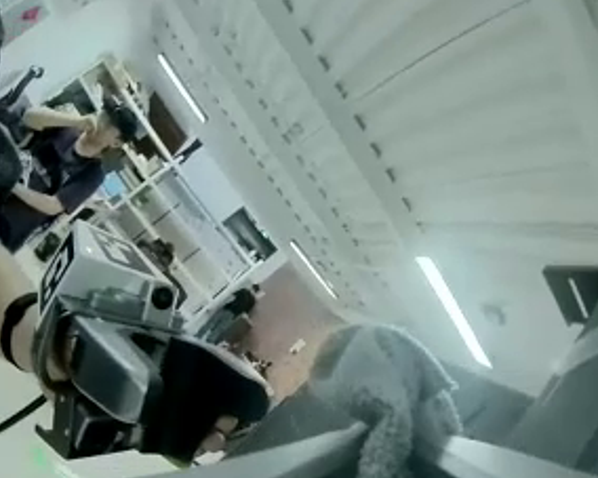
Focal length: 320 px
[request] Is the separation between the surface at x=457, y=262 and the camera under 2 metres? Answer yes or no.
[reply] No
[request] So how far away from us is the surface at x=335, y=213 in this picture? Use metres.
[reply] About 4.014 metres
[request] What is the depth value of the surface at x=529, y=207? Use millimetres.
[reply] About 1427 millimetres
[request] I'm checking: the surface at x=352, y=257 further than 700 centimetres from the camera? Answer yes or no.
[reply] No
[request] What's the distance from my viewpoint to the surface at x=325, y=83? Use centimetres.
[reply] About 230.9 centimetres
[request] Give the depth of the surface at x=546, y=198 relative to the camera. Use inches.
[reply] About 51.1 inches
